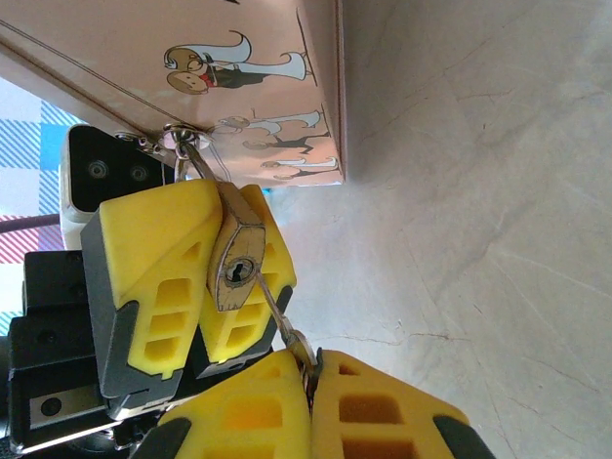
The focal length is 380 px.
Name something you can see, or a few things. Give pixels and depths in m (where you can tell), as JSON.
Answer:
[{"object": "padlock", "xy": [237, 259], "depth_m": 0.105}, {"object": "key", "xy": [279, 317]}]

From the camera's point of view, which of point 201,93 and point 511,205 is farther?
point 511,205

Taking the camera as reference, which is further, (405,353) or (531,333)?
(405,353)

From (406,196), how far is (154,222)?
13.1 centimetres

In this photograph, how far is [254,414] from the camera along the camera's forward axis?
0.073 metres

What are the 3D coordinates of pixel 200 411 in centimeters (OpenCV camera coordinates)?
(-1.8, 3.1, 6.5)

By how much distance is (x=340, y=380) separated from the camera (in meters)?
0.075

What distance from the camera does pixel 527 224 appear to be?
130 mm

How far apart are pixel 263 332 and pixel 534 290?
0.312ft

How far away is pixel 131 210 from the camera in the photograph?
10.8 cm

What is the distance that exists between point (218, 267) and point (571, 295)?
0.106 meters

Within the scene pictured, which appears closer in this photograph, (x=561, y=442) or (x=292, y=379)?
(x=292, y=379)

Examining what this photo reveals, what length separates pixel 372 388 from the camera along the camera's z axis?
7.2cm

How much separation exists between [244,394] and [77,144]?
5.94 inches

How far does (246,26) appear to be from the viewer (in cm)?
8.5

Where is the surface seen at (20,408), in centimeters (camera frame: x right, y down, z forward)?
(-9.5, 6.0, 12.6)

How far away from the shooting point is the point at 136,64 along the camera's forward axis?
97 millimetres

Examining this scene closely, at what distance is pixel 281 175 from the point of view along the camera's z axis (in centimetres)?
20.8
